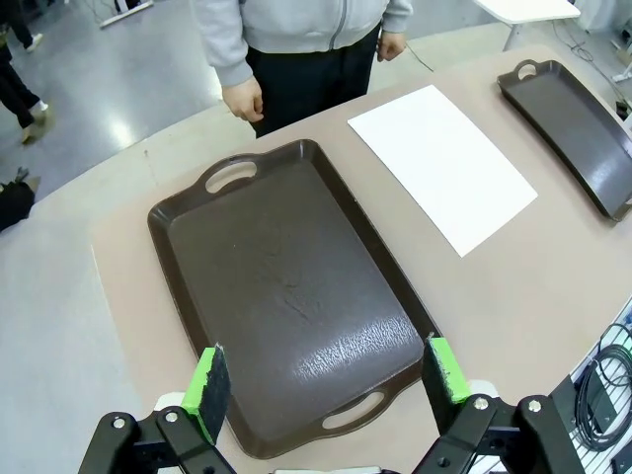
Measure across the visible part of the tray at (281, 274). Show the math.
Actual span ≈ 28.7 cm
Edges: (190, 341), (386, 248)
Span in pixels = √((386 - 190)² + (341 - 248)²) = 217 px
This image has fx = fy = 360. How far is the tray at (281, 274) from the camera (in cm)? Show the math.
Distance from the camera = focal length · actual span / span in pixels = 360 · 28.7 / 217 = 47.6 cm
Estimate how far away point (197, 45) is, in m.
2.103
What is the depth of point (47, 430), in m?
1.129
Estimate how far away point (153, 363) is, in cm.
43.5
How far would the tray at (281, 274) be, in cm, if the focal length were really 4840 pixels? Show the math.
Distance from the camera = focal length · actual span / span in pixels = 4840 · 28.7 / 217 = 640.1 cm
